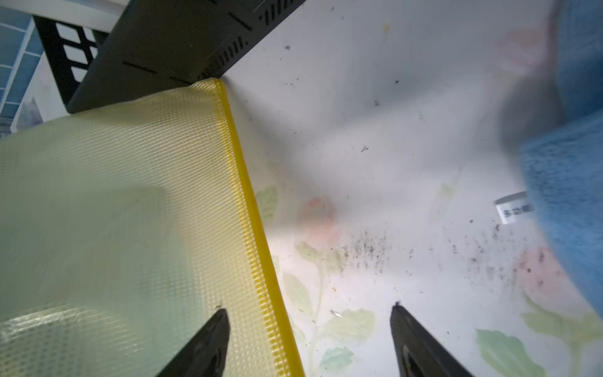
[INFO] estimated depth of the spot at (496, 21) (inches): 5.1
[INFO] estimated depth of the spot at (258, 199) (inches): 8.9
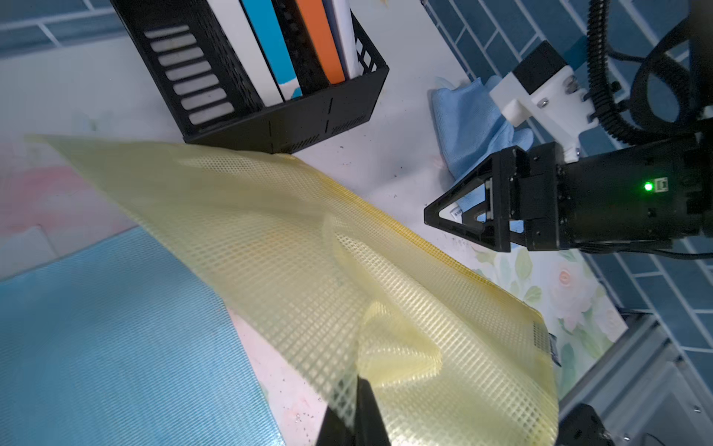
[INFO] estimated depth of the spot at (638, 280) (inches): 16.3
[INFO] estimated depth of the spot at (136, 372) (inches): 9.9
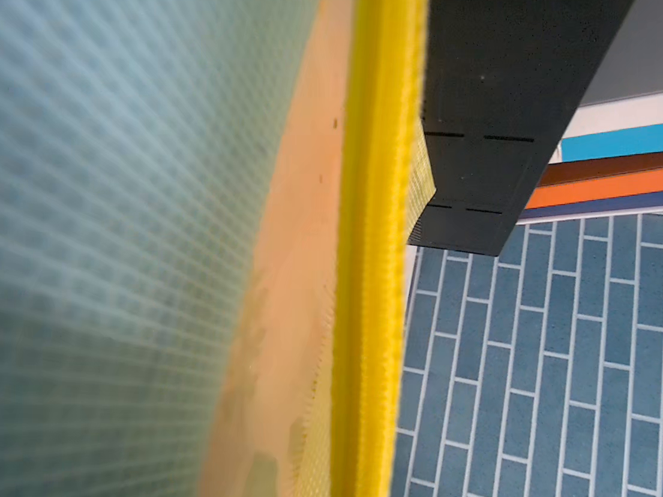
[INFO] estimated depth of the spot at (575, 194) (inches): 10.7
[INFO] estimated depth of the spot at (418, 364) (inches): 24.2
